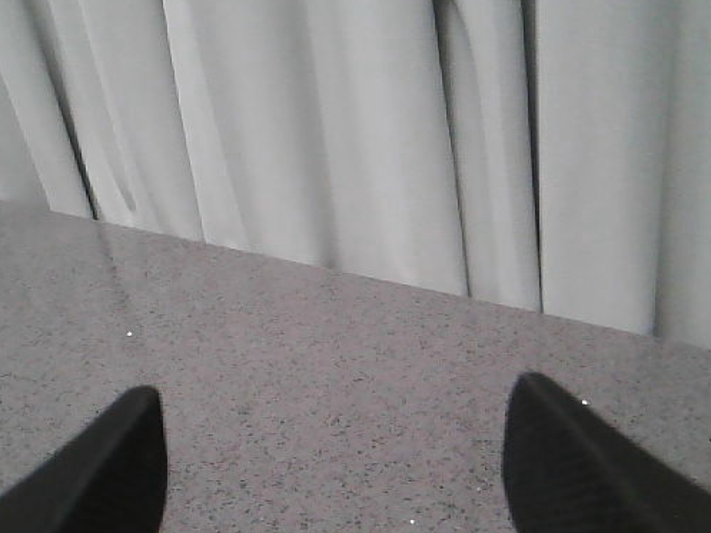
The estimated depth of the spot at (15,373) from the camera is 26.3in.
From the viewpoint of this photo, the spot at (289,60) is 27.9in away.
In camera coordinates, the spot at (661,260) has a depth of 23.5in.
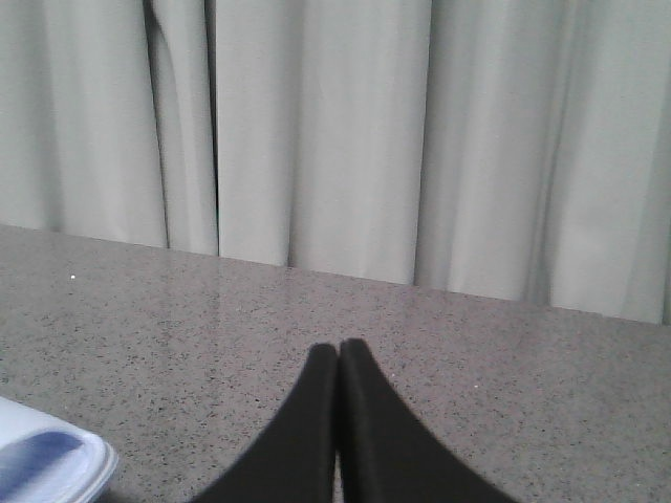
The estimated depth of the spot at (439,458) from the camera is 2.8in.
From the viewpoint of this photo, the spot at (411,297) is 24.2in away.
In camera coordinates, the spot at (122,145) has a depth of 26.2in.
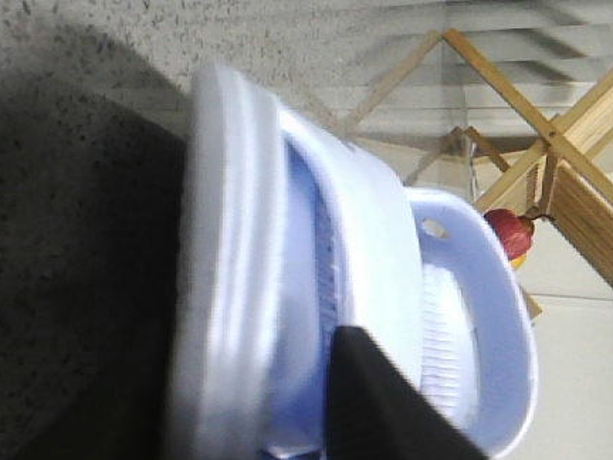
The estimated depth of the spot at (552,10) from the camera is 39.2in.
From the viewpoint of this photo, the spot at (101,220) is 6.6in away.
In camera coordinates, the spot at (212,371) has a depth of 3.9in.
